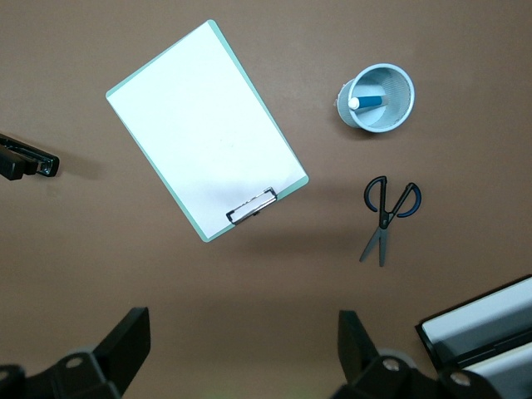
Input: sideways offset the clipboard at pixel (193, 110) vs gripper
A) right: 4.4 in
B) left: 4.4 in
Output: B) left: 4.4 in
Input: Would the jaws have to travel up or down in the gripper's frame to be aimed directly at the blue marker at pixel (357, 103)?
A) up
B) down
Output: A) up
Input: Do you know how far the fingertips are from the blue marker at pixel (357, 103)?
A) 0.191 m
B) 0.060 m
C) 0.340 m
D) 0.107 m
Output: C) 0.340 m
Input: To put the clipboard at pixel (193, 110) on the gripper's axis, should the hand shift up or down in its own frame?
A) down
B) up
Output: B) up
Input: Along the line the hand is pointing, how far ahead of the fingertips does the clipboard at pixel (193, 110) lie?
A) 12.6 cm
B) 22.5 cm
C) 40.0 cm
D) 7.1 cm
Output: C) 40.0 cm
